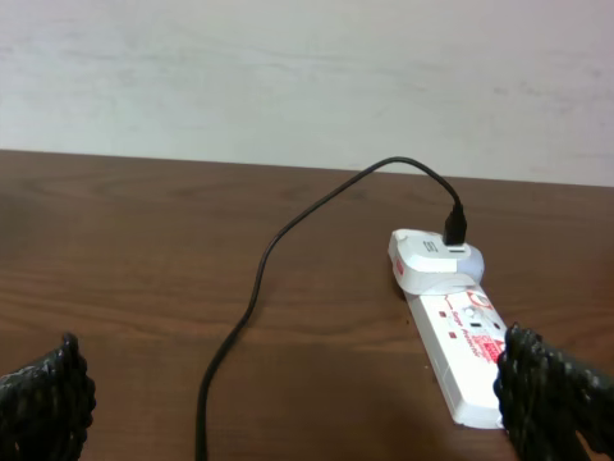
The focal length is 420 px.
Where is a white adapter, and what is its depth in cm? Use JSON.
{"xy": [438, 269], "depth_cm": 32.9}
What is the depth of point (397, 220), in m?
0.491
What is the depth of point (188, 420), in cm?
25.9
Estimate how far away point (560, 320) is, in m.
0.359
